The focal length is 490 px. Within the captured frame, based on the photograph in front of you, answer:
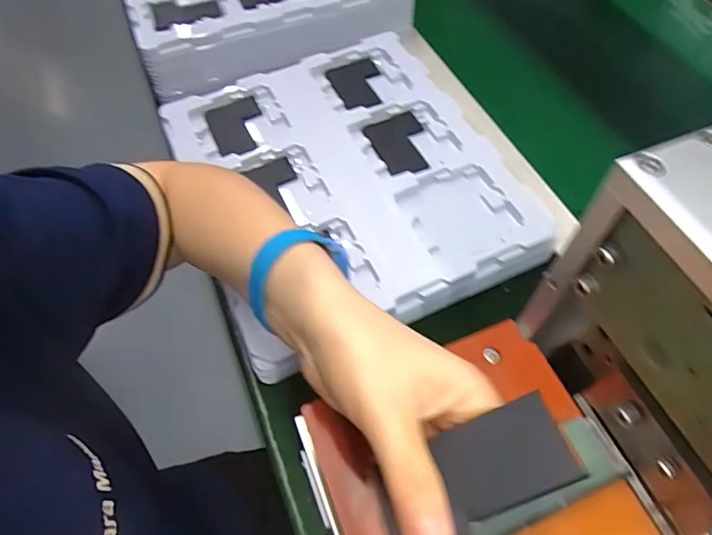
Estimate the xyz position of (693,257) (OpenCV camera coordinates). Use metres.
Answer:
(0.114, -0.003, 0.163)

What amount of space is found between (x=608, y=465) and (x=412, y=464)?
0.407 ft

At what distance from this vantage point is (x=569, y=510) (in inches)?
9.16

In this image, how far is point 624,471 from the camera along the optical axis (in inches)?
9.46

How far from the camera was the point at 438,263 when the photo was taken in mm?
402

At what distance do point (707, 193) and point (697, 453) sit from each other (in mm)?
105

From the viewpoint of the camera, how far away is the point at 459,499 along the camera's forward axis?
0.183 metres

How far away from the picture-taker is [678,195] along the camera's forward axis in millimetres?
169

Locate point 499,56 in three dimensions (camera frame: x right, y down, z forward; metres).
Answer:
(0.342, -0.504, 1.160)

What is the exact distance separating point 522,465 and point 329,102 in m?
0.415

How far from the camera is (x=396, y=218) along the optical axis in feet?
1.411

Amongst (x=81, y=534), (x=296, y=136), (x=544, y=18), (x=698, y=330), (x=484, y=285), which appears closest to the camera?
(x=698, y=330)

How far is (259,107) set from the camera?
514mm

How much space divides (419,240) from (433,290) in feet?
0.151

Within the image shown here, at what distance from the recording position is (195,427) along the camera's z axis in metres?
0.857

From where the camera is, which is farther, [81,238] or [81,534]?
[81,238]

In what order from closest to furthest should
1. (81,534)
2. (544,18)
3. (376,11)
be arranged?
(81,534) → (376,11) → (544,18)

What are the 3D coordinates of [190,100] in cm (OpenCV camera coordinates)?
(-17.6, -17.8, 51.6)

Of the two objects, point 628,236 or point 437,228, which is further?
point 437,228

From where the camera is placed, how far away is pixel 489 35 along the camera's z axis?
110.7cm

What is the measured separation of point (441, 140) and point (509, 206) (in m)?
0.104

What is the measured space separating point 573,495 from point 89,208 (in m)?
0.306

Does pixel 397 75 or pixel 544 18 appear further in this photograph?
pixel 544 18
